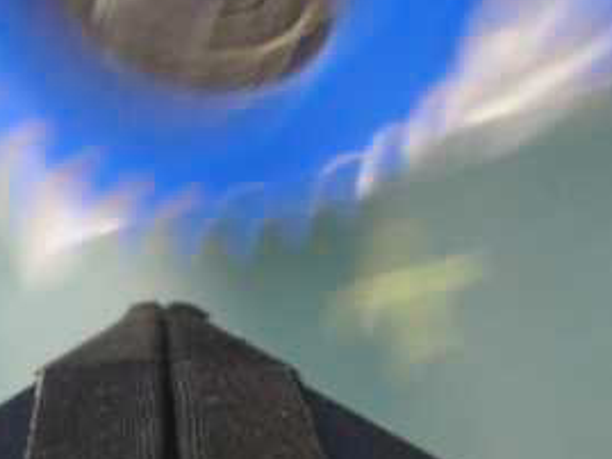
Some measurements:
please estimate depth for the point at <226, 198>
0.159 metres.
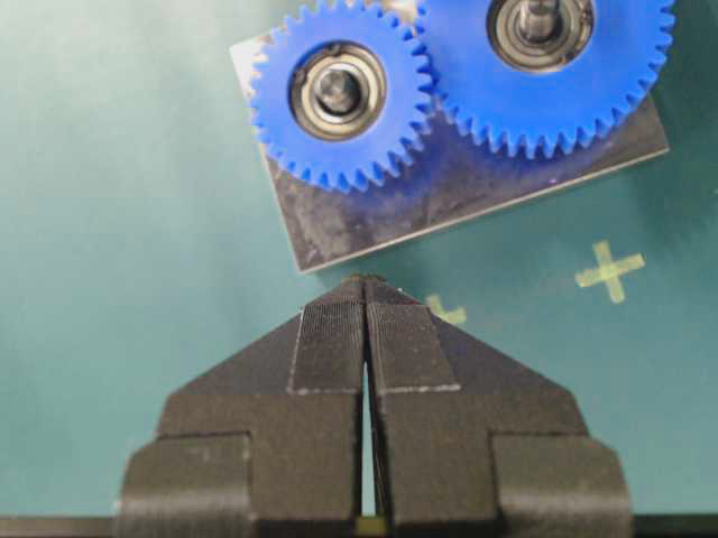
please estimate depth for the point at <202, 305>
0.315 metres.
